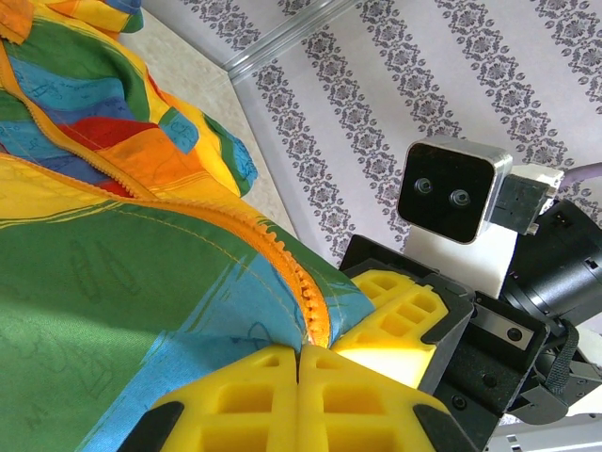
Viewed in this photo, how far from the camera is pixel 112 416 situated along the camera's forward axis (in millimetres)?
89

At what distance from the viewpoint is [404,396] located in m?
0.07

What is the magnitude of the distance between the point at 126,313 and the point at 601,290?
24.3cm

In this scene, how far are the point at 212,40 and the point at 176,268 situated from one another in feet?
2.56

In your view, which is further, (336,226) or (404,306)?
(336,226)

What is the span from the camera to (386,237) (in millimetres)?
753

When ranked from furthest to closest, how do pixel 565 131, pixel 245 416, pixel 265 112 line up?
pixel 265 112 → pixel 565 131 → pixel 245 416

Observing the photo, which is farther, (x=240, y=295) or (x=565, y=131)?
(x=565, y=131)

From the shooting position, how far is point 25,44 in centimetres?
30.4

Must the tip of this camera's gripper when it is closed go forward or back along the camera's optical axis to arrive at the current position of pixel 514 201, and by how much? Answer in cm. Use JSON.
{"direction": "forward", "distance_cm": 6.7}

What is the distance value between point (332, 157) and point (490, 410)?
66.8 centimetres

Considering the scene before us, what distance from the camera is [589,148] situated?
2.068 feet

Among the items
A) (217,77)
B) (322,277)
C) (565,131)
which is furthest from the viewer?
(217,77)

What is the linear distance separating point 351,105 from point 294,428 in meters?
0.79

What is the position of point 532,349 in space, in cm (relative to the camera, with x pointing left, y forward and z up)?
(-10.5, 16.1, -5.3)

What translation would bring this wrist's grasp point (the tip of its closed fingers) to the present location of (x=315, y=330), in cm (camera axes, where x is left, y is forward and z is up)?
(-0.5, 0.8, 0.7)

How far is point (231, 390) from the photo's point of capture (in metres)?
0.07

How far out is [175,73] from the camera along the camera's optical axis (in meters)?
0.57

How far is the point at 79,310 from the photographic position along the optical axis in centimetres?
9.2

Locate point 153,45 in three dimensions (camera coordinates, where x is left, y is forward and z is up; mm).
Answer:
(211, 548, 274)

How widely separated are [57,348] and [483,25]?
0.84 m

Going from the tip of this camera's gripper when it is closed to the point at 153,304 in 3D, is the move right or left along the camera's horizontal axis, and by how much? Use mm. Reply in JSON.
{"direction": "left", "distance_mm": 38}

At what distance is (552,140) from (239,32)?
2.103 feet

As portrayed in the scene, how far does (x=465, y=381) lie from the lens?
17.3 cm

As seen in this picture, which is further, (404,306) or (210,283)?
(404,306)

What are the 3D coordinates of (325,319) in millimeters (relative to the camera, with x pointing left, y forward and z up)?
(-9, 107, -26)

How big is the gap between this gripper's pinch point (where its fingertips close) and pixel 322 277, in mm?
31
